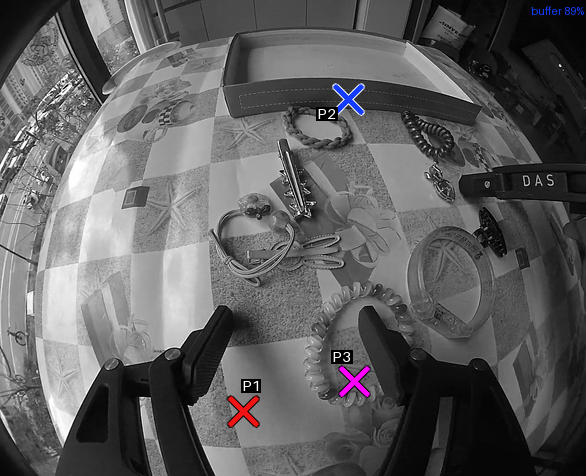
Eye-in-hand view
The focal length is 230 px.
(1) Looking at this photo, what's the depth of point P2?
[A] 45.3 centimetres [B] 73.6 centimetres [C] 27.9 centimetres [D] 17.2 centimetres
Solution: D
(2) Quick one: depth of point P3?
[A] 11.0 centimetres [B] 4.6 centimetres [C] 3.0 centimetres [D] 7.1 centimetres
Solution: A
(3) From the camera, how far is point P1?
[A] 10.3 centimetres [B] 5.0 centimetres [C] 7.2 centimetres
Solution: A
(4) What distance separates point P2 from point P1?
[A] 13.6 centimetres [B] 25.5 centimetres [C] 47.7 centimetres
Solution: B
